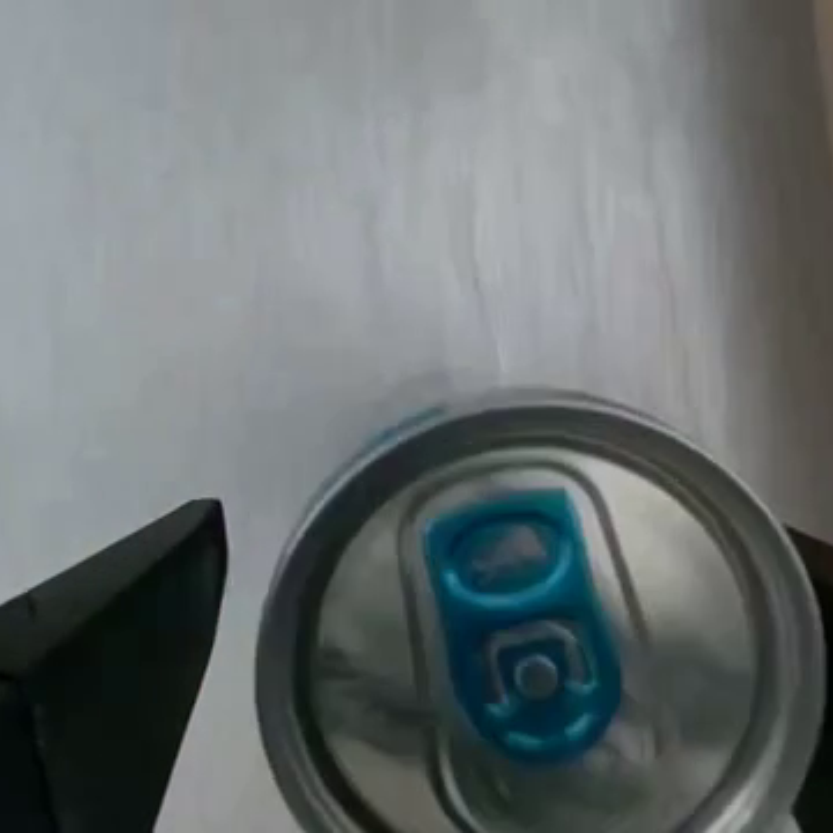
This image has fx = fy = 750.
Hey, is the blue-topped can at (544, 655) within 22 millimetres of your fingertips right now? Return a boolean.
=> False
